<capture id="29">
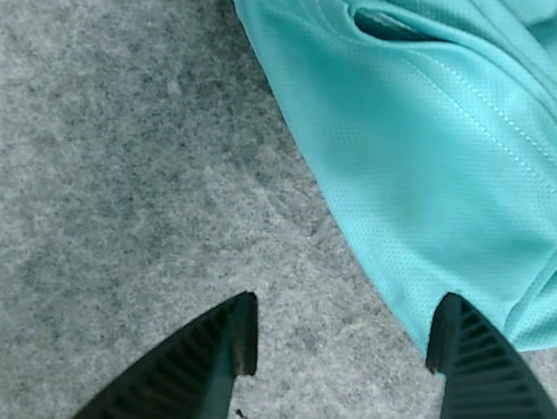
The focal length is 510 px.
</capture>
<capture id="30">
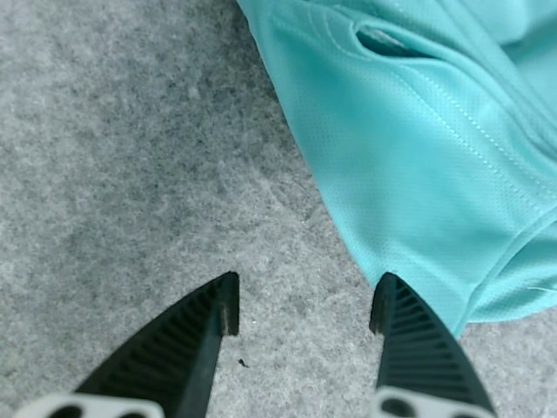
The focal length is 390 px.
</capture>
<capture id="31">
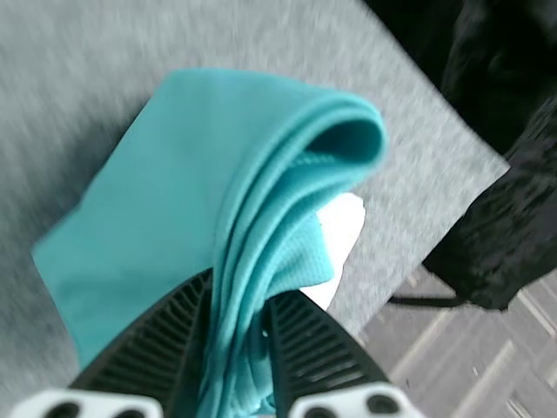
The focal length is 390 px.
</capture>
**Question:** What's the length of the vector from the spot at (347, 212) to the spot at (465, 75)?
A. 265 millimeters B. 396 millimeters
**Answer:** A

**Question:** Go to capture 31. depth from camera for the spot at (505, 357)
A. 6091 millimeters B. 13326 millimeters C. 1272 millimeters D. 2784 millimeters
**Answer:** C

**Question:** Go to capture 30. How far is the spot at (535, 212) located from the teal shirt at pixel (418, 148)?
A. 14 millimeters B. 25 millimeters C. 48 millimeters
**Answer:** C

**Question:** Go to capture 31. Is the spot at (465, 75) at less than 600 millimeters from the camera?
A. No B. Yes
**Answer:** B

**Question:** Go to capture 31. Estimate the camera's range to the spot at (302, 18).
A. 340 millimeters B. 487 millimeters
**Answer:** A

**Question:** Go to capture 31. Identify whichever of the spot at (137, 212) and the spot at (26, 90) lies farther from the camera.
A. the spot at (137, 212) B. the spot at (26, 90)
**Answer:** B

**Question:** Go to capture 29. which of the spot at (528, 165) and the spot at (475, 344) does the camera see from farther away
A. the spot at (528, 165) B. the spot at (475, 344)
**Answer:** A

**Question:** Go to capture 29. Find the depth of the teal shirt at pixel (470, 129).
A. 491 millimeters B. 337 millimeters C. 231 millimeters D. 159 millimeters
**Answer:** D

